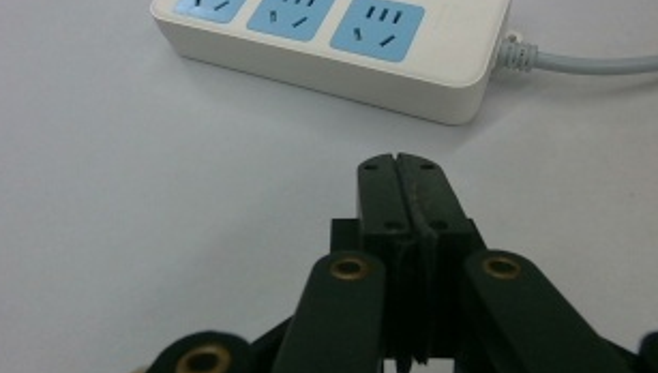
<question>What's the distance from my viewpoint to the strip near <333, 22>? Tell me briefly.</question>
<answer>0.208 m or so.</answer>
